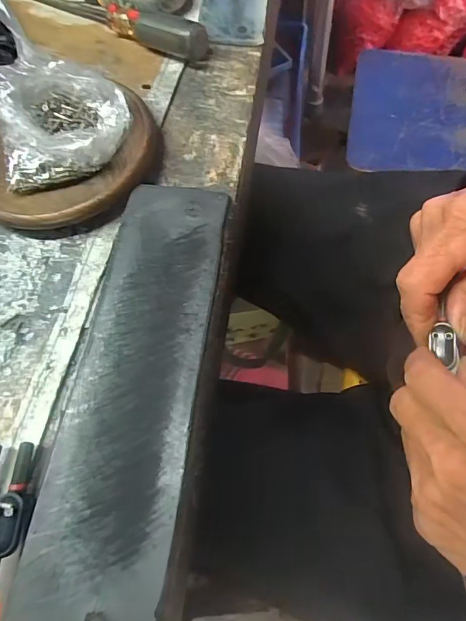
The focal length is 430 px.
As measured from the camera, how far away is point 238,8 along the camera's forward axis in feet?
1.03

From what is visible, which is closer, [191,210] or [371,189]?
[191,210]

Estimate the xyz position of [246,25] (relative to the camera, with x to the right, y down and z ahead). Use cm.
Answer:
(1.0, -21.5, 30.9)

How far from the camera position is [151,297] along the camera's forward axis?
0.23m

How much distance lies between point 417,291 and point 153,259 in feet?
0.45

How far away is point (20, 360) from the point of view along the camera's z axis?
231mm

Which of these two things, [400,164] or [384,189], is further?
[400,164]

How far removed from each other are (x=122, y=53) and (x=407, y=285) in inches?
10.69

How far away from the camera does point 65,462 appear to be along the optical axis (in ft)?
0.65

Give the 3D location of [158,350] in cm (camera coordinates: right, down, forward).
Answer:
(-3.6, 1.8, 21.5)

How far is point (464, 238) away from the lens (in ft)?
0.60

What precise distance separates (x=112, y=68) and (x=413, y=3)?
3.433ft

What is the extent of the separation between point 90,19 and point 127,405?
302 millimetres

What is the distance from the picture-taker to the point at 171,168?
0.888 feet

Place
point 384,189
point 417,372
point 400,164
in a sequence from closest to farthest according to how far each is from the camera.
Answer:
point 417,372 < point 384,189 < point 400,164

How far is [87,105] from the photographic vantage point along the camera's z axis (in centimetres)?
26.7

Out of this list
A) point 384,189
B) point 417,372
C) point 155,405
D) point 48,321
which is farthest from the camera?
point 384,189

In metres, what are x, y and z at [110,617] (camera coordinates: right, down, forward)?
(-0.046, 0.116, 0.175)

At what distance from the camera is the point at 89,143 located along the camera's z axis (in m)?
0.24

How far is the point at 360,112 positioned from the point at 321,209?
0.75 metres

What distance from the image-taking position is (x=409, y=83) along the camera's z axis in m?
0.94

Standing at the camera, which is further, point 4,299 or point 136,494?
point 4,299
